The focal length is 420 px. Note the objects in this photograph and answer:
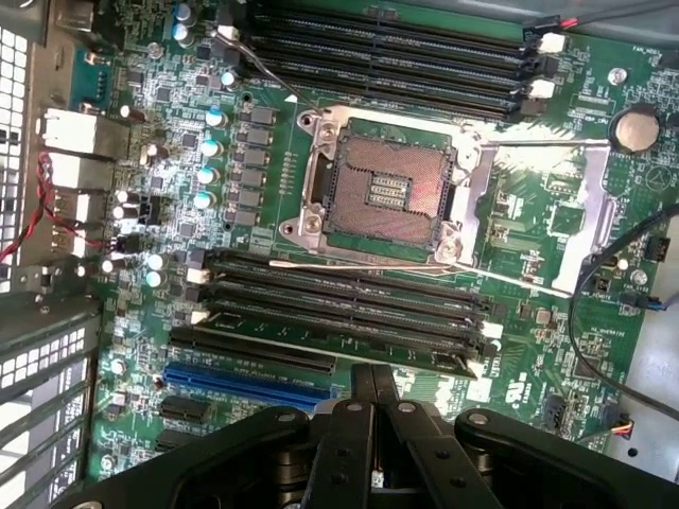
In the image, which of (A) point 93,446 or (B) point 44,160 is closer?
(B) point 44,160

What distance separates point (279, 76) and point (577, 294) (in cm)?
18.0

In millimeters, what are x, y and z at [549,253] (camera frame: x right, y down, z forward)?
(107, -3, 212)

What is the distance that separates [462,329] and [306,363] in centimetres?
8.3

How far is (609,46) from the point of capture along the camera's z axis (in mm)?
200

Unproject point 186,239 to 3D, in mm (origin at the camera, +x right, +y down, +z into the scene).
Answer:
(-81, -11, 222)

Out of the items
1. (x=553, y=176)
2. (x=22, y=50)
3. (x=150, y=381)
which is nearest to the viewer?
(x=22, y=50)

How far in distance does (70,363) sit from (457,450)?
0.204m

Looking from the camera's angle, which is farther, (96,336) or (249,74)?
(96,336)

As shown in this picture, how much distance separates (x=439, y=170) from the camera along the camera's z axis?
0.208 meters

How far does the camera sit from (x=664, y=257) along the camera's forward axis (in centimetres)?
20.7

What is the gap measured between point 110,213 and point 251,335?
0.105 meters

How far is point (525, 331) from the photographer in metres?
0.218

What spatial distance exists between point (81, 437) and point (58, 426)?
2.4cm

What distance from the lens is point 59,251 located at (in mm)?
210

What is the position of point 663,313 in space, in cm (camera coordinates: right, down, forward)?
(16.8, 2.8, 21.4)

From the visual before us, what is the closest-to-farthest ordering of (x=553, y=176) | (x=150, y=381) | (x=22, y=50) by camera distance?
1. (x=22, y=50)
2. (x=553, y=176)
3. (x=150, y=381)

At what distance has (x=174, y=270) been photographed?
224 mm

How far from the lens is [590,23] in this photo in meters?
0.191

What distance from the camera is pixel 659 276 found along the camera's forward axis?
0.211 m

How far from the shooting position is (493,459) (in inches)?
3.86

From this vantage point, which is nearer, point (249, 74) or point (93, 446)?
point (249, 74)

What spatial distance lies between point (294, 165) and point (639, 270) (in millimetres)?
183
